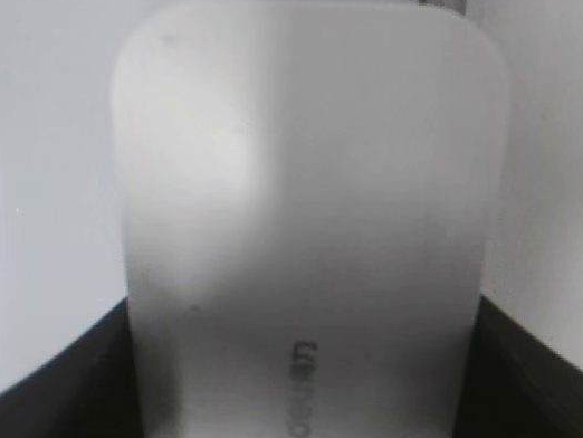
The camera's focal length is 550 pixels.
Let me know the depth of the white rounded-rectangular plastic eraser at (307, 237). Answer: 87 mm.
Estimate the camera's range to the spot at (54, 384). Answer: 81 mm.
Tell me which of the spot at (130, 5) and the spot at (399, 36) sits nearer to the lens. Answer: The spot at (399, 36).
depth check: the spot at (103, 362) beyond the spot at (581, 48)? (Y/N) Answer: N.
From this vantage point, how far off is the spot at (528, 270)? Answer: 190 mm.
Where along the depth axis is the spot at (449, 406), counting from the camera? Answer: 107 mm.
